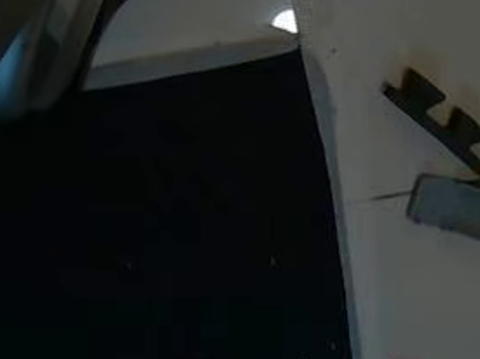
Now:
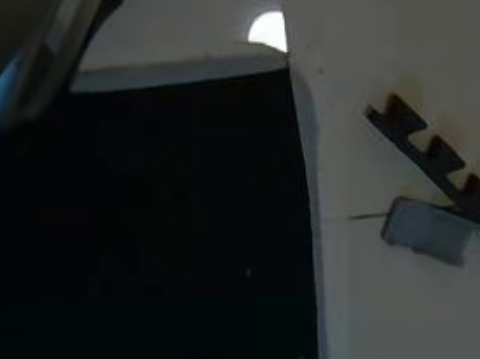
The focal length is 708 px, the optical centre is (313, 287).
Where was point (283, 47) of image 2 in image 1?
[293, 29]
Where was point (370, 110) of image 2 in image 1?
[386, 86]
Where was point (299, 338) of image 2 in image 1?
[330, 326]
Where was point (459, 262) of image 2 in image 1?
out of view
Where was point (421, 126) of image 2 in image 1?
[439, 98]
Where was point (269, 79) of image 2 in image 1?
[281, 62]
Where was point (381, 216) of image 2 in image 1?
[405, 195]
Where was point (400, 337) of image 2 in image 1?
[433, 318]
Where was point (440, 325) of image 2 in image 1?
[474, 303]
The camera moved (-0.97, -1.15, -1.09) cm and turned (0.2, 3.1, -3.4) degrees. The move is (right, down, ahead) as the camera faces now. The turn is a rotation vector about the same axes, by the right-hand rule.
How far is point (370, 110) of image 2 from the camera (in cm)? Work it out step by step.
In image 1: (386, 86)
Lens distortion: small
Corrected for the turn = (386, 86) rotated by (-0.2, -3.1, 3.4) degrees = (359, 93)
Parallax in y = 93 − 110 = -17 px
Pixels from centre = 93 − 287 = -194 px
Depth = (focal length × move down − pixels from centre × move ahead) / parallax = (708 × (-1.15) − (-194) × (-1.09)) / (-17) = (-814.2 − 211.46) / (-17) = -1025.66 / (-17) = 60.3 cm
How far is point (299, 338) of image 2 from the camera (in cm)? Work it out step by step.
In image 1: (330, 326)
Lens distortion: small
Corrected for the turn = (330, 326) rotated by (-0.2, -3.1, 3.4) degrees = (289, 328)
Parallax in x = 289 − 299 = -10 px
Pixels from centre = 289 − 313 = -24 px
Depth = (focal length × move right − pixels from centre × move ahead) / parallax = (708 × (-0.97) − (-24) × (-1.09)) / (-10) = (-686.76 − 26.16) / (-10) = -712.92 / (-10) = 71.3 cm
